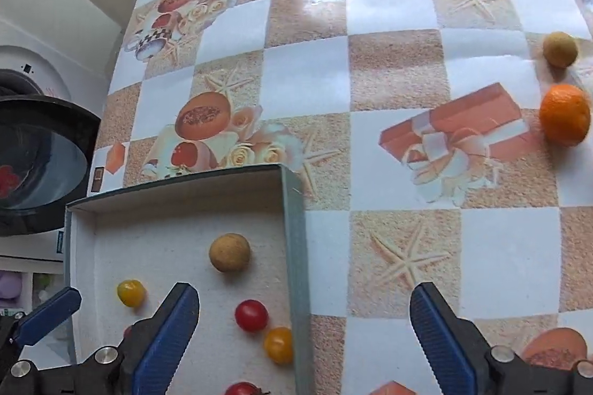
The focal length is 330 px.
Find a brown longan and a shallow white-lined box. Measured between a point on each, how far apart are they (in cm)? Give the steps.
Brown longan: pixel (230, 253), depth ≈ 18.9 cm
Shallow white-lined box: pixel (295, 242), depth ≈ 17.7 cm
Gap across the image ≈ 4.0 cm
Depth gap = 18.9 - 17.7 = 1.2 cm
Distance = sqrt(gap across the image^2 + depth gap^2) = sqrt(4.0^2 + 1.2^2) = 4.2 cm
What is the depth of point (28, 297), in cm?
67.2
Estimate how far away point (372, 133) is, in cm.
19.8
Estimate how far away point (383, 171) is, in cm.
19.2
